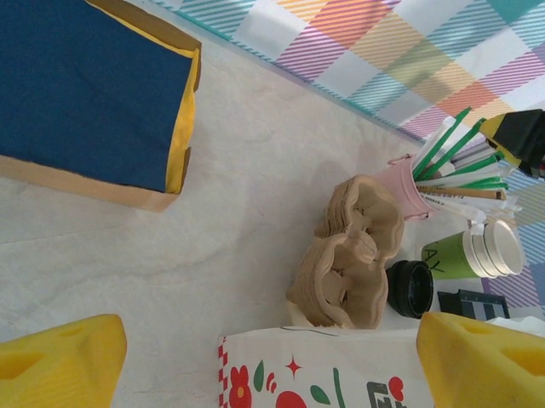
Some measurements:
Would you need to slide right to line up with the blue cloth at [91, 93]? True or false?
false
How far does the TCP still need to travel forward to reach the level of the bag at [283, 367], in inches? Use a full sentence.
The approach-axis offset between the TCP and the bag at [283, 367] is 4.3 inches.
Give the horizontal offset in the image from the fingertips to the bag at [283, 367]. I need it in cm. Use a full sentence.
Compared with the fingertips, the bag at [283, 367] sits off to the side by 1.1 centimeters to the right.
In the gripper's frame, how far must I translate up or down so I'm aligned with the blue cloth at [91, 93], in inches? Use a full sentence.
In the gripper frame, the vertical correction needed to align with the blue cloth at [91, 93] is 1.1 inches up.
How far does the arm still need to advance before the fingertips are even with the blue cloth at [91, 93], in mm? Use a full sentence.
The remaining forward travel before the fingers are even with the blue cloth at [91, 93] is 276 millimeters.
